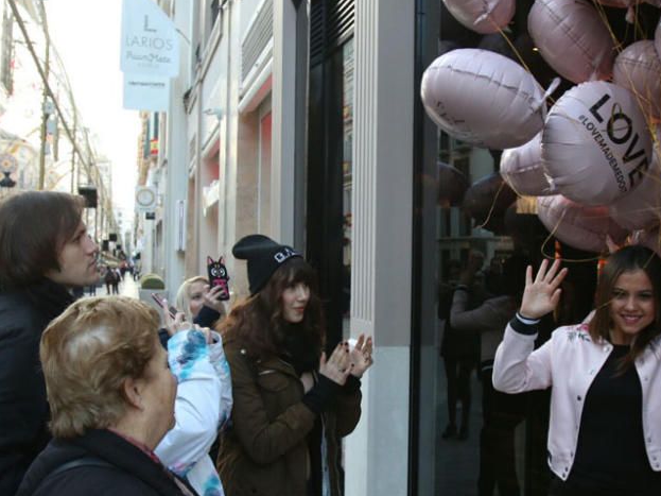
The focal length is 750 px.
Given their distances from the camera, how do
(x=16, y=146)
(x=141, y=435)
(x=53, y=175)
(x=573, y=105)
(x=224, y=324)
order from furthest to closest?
(x=53, y=175), (x=16, y=146), (x=224, y=324), (x=573, y=105), (x=141, y=435)

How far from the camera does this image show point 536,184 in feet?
10.8

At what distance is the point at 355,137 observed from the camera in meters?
4.57

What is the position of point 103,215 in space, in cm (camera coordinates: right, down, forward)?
(-1920, -276, 6480)

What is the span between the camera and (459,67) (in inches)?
115

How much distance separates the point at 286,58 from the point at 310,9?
58 centimetres

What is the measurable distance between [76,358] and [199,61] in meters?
17.7

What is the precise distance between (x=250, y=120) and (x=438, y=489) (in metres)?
7.48

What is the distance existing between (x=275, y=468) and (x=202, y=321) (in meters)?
0.83

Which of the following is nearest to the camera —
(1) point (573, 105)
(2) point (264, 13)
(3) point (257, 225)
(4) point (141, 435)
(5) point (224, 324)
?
(4) point (141, 435)

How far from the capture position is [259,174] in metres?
10.4

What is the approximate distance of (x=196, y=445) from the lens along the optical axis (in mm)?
2078

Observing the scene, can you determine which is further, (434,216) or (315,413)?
(434,216)

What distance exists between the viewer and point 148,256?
55674mm

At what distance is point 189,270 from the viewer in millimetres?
20492

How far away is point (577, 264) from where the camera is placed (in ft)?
12.4

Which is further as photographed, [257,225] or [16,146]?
[16,146]

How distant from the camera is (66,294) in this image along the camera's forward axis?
2.40 metres

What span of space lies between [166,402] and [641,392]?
1711 mm

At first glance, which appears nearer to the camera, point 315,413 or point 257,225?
point 315,413

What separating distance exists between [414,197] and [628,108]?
1760 mm

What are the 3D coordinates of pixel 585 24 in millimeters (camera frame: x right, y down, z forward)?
(1001, -875, 2959)

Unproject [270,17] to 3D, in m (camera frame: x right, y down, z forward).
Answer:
(-0.64, -2.47, 8.21)
